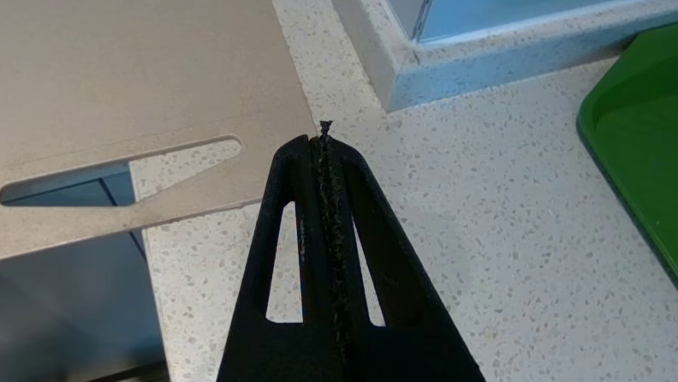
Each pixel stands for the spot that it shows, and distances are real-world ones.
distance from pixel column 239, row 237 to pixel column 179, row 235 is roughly 4 cm
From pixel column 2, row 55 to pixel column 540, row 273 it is 37 cm.
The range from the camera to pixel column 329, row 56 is 38 cm.
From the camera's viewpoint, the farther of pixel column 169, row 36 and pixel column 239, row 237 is pixel column 169, row 36.
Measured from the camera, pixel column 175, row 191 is 32 cm away.
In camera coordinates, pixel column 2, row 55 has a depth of 35 cm.
